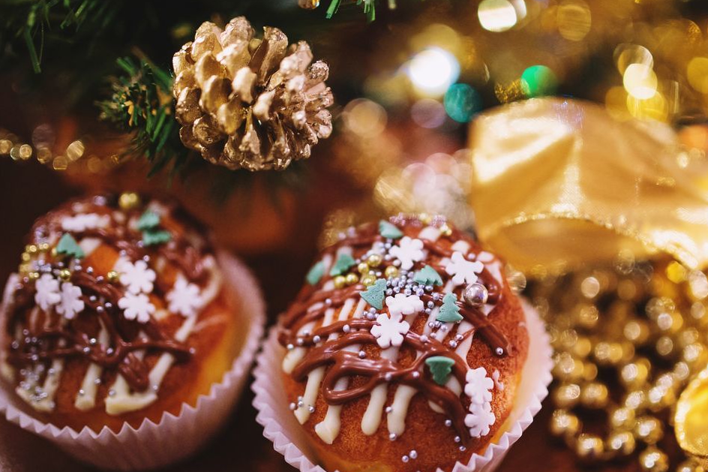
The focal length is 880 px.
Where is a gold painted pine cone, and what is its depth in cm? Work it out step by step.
Position in the image: (250, 97)
Edge pixels: (173, 62), (331, 131)
Apparent size = √((331 − 173)² + (131 − 62)²) = 172 px
Actual size ≈ 3.8 cm
Depth = focal length × actual size ÷ apparent size = 880 × 3.8 ÷ 172 = 19.4 cm
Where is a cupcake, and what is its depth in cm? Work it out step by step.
Position in the image: (402, 359)
Edge pixels: (275, 440), (508, 287)
Apparent size = √((508 − 275)² + (440 − 287)²) = 279 px
Actual size ≈ 6.7 cm
Depth = focal length × actual size ÷ apparent size = 880 × 6.7 ÷ 279 = 21.1 cm
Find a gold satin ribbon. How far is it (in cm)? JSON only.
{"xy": [598, 189], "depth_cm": 24.8}
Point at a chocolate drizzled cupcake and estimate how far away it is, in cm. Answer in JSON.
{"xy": [118, 317], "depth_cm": 22.3}
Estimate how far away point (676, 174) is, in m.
0.251
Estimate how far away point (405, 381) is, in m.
0.201
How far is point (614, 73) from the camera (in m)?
0.292
